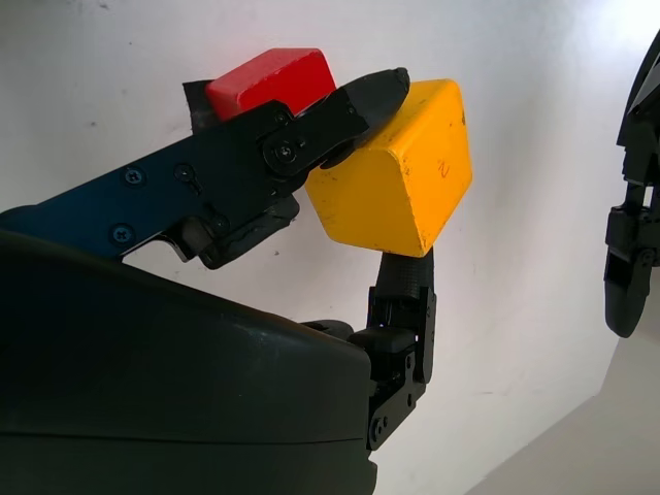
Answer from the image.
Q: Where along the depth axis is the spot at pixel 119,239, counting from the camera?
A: 2.7 inches or so.
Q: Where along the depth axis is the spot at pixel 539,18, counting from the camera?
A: 12.5 inches or so.
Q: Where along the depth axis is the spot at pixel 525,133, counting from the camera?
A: 14.4 inches or so.
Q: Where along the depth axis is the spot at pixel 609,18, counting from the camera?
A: 14.3 inches or so.
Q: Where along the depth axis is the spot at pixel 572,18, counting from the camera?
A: 13.3 inches or so.
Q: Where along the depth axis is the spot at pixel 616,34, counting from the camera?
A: 14.9 inches or so.
